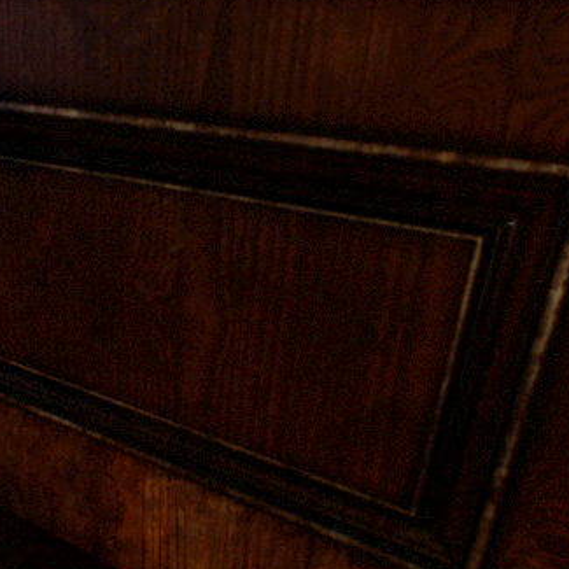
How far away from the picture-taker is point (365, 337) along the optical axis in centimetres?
62

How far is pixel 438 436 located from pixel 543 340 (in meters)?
0.16

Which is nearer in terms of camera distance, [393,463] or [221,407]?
[393,463]

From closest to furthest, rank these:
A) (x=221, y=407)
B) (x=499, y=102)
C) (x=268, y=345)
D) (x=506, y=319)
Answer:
(x=499, y=102), (x=506, y=319), (x=268, y=345), (x=221, y=407)

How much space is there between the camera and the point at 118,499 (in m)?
0.85

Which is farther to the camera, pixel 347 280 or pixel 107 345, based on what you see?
pixel 107 345

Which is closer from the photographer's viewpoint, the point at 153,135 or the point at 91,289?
the point at 153,135

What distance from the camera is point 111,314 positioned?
0.75 metres

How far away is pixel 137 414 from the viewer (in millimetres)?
798

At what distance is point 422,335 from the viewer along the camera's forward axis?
1.96 ft

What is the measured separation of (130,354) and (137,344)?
23mm

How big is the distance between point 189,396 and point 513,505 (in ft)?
1.30

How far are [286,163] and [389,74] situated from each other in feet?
0.44

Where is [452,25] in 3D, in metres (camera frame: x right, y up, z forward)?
(0.15, 0.23, 0.53)

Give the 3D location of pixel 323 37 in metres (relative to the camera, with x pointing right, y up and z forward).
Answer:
(0.03, 0.24, 0.57)

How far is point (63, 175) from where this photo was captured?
0.73 m

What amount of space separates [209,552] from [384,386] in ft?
1.31

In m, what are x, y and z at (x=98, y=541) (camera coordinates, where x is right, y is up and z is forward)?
(-0.31, -0.44, 0.90)

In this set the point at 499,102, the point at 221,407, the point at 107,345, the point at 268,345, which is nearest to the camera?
the point at 499,102

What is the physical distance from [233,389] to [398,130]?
36 centimetres

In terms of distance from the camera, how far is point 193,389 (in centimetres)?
73

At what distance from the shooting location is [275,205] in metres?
0.62

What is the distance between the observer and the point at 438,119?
0.55 m
